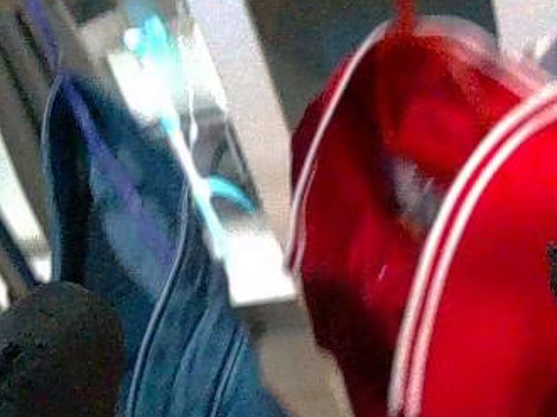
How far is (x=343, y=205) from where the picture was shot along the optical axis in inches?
13.29

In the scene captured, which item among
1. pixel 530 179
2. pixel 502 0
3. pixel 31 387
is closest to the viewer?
pixel 31 387

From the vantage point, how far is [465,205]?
8.68 inches

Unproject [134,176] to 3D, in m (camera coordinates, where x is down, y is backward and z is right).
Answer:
(-0.014, -0.317, -0.066)

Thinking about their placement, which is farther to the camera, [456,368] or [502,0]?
[502,0]

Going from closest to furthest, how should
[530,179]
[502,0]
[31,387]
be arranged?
[31,387] → [530,179] → [502,0]

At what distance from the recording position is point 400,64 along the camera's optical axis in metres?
0.299

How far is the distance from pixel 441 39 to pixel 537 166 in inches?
3.59

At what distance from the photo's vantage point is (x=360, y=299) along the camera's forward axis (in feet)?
1.123

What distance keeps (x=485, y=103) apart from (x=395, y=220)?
8.1 cm

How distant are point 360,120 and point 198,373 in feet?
0.443

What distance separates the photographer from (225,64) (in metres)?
0.805

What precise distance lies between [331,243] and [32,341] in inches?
10.59

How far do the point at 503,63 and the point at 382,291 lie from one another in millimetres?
120

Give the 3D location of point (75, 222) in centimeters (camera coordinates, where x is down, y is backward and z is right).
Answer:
(0.7, -34.4, -10.1)

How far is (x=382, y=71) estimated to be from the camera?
0.301 m

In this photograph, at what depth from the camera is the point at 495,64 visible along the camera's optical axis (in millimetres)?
280

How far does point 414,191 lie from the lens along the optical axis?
1.068ft

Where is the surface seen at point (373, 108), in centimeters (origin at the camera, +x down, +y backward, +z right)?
(-4.5, -31.5, 4.4)

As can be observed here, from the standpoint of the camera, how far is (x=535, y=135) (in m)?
0.221

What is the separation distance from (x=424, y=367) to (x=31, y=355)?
0.174 m

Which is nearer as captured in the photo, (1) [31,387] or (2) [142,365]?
(1) [31,387]
